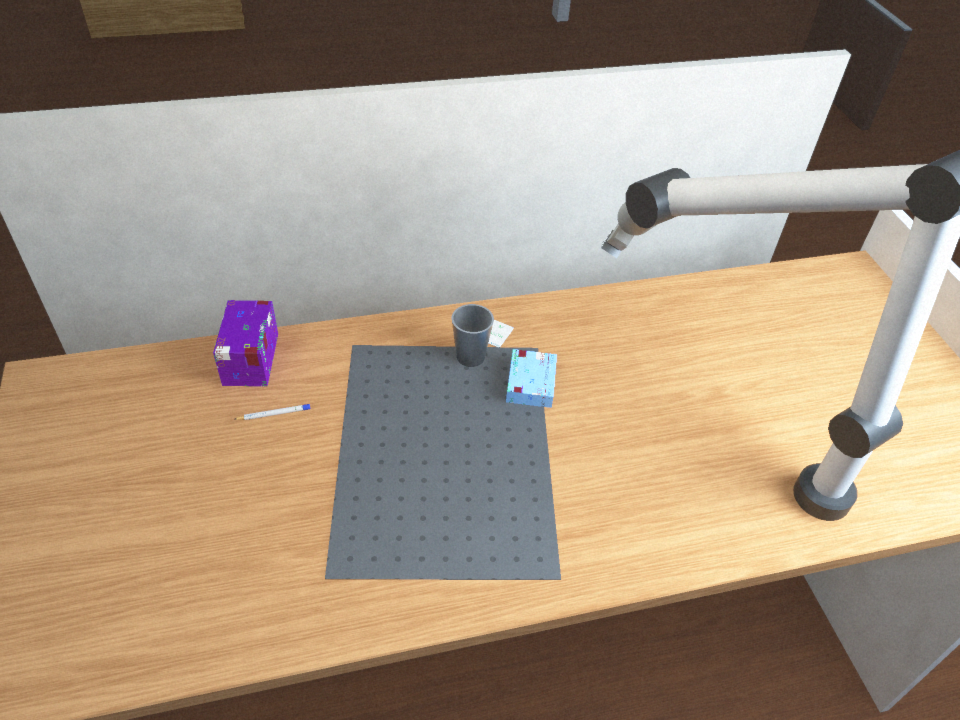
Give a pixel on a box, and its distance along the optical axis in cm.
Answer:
[246,343], 122.0 cm

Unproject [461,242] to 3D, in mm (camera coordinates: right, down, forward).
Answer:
(-37, -238, 1663)

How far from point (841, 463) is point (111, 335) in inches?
52.49

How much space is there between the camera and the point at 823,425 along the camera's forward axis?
126.0 centimetres

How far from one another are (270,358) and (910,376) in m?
1.032

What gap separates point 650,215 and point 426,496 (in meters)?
0.481

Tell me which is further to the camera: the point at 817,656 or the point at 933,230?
the point at 817,656

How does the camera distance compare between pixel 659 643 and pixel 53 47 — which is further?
pixel 53 47

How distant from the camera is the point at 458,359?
131.0cm

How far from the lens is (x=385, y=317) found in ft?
4.525

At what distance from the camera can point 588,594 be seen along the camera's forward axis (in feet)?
3.436

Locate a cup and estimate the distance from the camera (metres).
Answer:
(472,342), 1.258 metres

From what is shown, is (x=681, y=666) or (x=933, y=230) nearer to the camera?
(x=933, y=230)

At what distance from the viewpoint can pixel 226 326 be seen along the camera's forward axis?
1243mm

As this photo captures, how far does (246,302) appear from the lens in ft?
4.202

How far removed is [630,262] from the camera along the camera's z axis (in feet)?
5.968

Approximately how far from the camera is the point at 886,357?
0.953m

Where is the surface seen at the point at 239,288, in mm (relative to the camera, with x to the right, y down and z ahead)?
(-473, -141, 1614)

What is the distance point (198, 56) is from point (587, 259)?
8.268 ft
